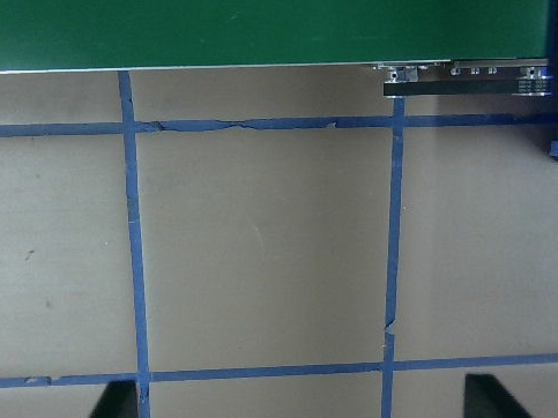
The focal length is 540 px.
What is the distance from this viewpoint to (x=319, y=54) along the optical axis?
15.35 inches

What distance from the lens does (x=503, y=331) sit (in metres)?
0.541

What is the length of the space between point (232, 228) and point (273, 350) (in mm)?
129

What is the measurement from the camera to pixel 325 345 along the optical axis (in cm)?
52.7

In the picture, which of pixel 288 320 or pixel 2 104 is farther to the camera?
pixel 288 320

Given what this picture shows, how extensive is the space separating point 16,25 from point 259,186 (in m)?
0.231

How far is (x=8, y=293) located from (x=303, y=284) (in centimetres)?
27.3

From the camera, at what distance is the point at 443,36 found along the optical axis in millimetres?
395

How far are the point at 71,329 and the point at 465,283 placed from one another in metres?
0.377

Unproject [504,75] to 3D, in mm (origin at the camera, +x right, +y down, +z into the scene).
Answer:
(172, -102, 416)

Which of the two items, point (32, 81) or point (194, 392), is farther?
point (194, 392)

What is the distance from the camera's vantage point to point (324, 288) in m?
0.513

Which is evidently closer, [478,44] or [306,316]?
[478,44]

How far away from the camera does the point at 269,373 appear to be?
529mm

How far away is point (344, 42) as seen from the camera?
390mm

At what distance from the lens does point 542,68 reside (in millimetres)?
411

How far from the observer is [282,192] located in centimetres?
48.7

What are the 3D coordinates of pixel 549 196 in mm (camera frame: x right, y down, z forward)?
(253, -12, 512)

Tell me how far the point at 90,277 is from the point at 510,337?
0.410 m

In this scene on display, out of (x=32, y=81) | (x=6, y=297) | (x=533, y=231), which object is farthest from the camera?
(x=533, y=231)

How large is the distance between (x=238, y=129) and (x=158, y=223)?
4.39 inches

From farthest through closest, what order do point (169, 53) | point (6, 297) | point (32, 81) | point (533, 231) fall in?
1. point (533, 231)
2. point (6, 297)
3. point (32, 81)
4. point (169, 53)

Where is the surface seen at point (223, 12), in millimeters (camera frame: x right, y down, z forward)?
(-39, -140, 377)
